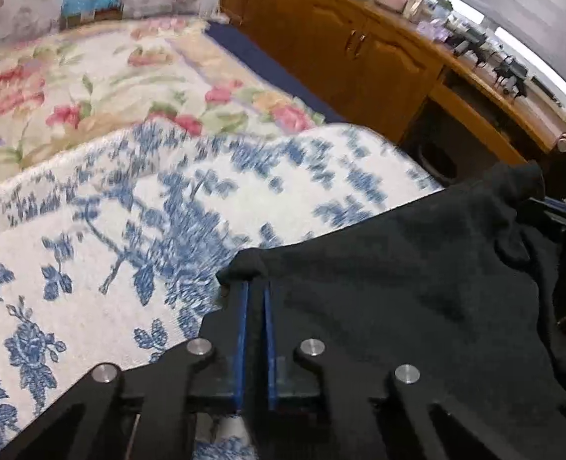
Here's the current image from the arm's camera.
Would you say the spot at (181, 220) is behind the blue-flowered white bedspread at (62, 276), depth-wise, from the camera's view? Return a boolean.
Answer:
true
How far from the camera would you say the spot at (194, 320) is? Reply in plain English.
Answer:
That's 13.1 cm.
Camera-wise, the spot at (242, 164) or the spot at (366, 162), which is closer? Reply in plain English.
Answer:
The spot at (242, 164) sits closer.
